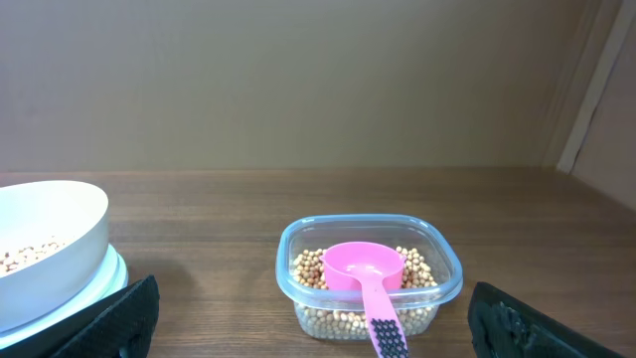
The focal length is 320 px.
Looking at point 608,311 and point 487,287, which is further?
point 608,311

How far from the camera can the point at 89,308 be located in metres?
0.07

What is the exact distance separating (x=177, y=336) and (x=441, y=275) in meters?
0.25

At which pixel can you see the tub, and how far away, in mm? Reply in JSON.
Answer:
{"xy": [436, 261], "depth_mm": 306}

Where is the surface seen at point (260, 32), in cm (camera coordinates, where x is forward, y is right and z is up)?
(52.5, -8.8, 23.9)

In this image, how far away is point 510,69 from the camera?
576 millimetres

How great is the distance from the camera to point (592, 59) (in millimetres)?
576

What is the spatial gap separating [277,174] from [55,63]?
0.41 m

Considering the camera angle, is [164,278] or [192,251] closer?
[164,278]

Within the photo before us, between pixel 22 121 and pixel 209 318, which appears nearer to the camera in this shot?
pixel 209 318

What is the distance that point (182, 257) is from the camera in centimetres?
39.1

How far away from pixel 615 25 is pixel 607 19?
0.02 metres

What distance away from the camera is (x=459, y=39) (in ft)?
1.80

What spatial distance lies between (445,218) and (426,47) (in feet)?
0.96

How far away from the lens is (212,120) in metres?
0.58

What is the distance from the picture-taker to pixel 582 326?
0.31 meters

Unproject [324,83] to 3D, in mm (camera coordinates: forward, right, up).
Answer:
(568, 17, 168)

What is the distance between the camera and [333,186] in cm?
56.9
